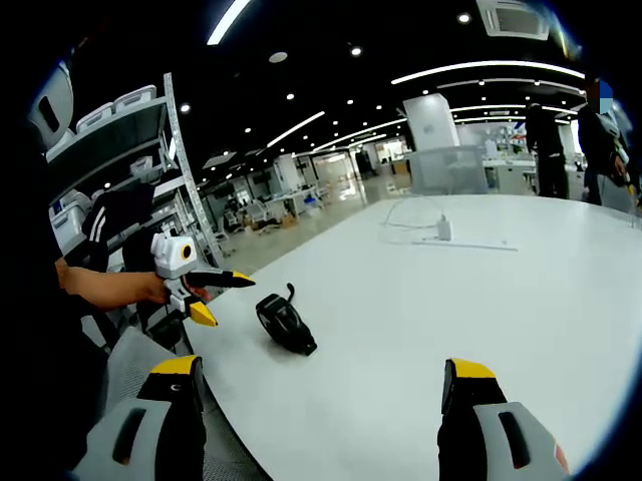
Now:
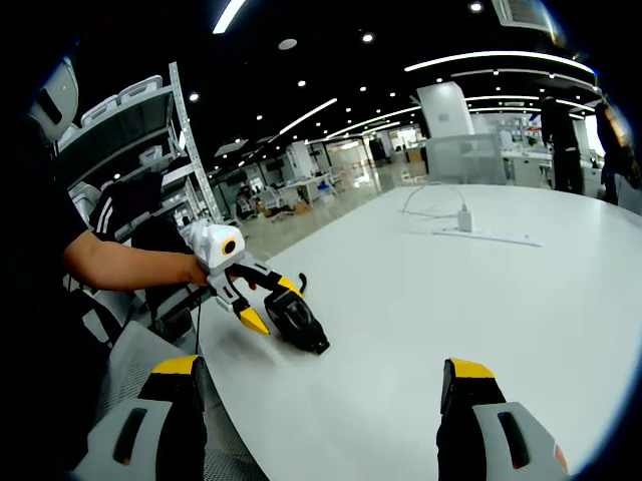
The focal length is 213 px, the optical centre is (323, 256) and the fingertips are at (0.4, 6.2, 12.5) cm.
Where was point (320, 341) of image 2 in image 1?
[308, 343]
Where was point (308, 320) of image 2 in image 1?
[297, 323]
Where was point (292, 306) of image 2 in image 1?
[282, 310]
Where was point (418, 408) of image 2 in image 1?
[415, 409]
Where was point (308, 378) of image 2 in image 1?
[299, 379]
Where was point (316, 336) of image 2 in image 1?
[304, 338]
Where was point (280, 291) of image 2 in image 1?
[270, 297]
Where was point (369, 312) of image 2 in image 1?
[354, 317]
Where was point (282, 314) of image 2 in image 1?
[273, 318]
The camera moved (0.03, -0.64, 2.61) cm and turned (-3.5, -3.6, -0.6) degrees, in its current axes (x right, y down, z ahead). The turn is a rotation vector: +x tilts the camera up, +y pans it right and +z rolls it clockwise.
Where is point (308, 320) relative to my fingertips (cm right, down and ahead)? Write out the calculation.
In image 1: (297, 323)
Lens distortion: too large to triangulate
Estimated depth ≈ 28.1 cm
Right of the camera ≈ -2.0 cm
Down from the camera ≈ 8.7 cm
From the fingertips = (right, down, depth) − fingertips = (-2.0, 8.7, 28.1) − (0.4, 6.2, 12.5) = (-2.4, 2.5, 15.6) cm
If I closed now, would that point be between the fingertips? no
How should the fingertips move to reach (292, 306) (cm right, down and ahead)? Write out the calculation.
In image 1: (282, 310)
Lens distortion: too large to triangulate
Estimated depth ≈ 27.9 cm
Right of the camera ≈ -4.1 cm
Down from the camera ≈ 6.7 cm
From the fingertips = (right, down, depth) − fingertips = (-4.1, 6.7, 27.9) − (0.4, 6.2, 12.5) = (-4.5, 0.5, 15.4) cm
If I closed now, would that point be between the fingertips? no
